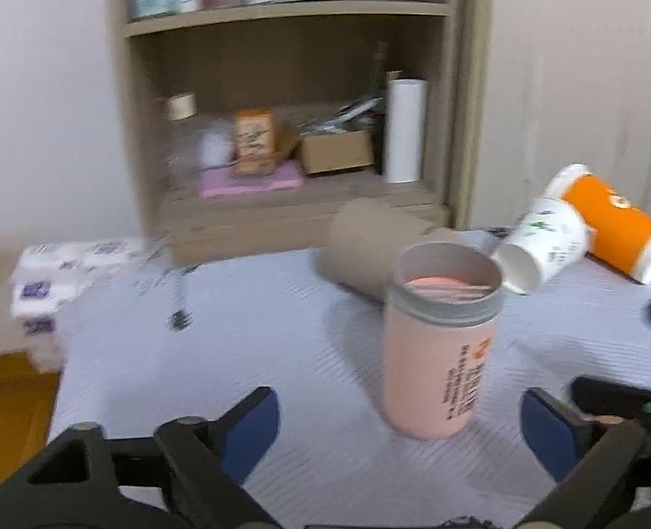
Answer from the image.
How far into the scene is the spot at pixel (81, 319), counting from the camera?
about 0.398m
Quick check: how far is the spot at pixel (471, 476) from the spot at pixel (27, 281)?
about 0.885m
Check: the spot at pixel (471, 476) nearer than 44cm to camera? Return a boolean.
true
